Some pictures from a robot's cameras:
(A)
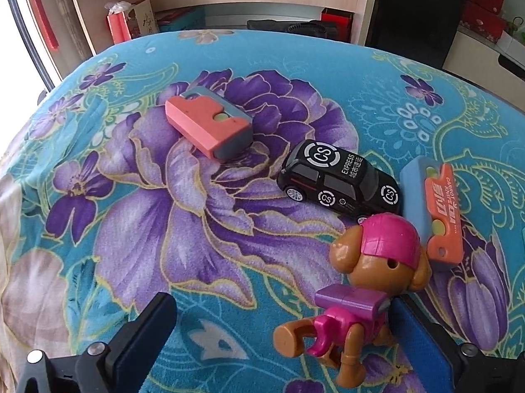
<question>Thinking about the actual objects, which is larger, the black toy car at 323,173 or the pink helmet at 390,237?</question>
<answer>black toy car</answer>
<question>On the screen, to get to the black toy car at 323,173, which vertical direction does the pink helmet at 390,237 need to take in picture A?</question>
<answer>up</answer>
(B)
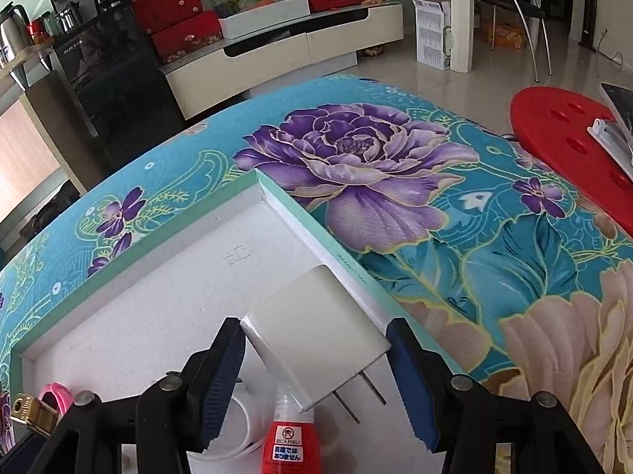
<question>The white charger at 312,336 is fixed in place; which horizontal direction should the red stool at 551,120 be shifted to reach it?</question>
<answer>left</answer>
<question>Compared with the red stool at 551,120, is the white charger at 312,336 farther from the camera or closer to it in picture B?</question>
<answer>closer</answer>
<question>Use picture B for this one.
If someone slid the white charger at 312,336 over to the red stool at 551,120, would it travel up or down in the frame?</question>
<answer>up</answer>
